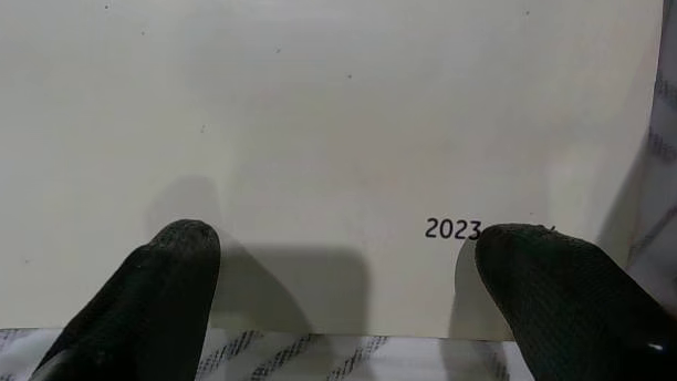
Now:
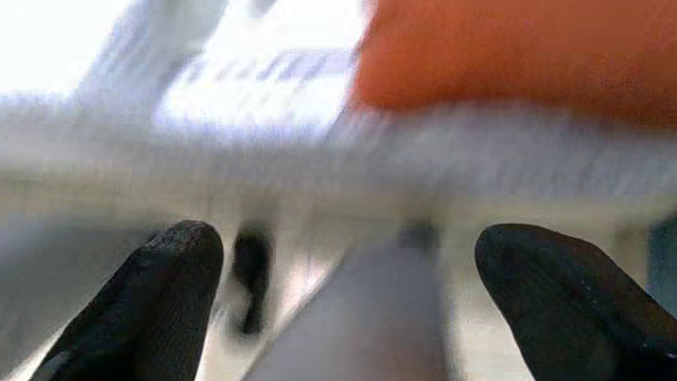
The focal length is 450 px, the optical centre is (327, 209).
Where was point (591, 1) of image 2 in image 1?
out of view
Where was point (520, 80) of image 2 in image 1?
out of view
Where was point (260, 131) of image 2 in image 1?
out of view
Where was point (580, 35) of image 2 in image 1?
out of view
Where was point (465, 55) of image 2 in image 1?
out of view
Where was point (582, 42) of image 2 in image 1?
out of view
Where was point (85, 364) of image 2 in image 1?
on the gripper
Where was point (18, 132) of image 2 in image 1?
out of view
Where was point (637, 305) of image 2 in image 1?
on the gripper
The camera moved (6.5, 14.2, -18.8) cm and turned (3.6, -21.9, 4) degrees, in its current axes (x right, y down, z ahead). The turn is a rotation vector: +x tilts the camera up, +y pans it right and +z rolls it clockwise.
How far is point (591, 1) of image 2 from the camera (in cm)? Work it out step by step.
Same point in image 1: out of view, so can't triangulate
Estimated depth ≈ 14.8 cm
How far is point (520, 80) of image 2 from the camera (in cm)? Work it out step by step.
Same point in image 1: out of view, so can't triangulate
Estimated depth ≈ 16.2 cm
